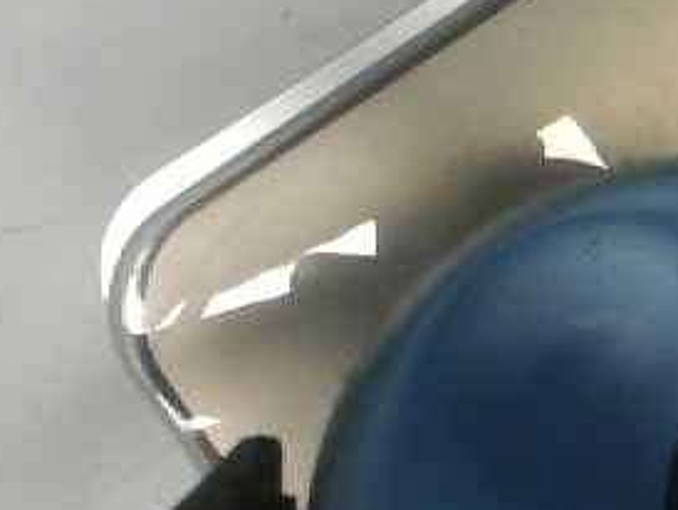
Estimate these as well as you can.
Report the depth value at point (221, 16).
Its depth is about 22.7 centimetres.

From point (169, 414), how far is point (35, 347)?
Estimated: 4.8 centimetres.

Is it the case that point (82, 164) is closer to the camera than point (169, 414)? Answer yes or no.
no

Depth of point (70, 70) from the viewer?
Roughly 23.1 centimetres from the viewpoint.

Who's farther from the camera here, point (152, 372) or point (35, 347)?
Point (35, 347) lies farther out.

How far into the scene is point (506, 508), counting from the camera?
16.7 centimetres or so.

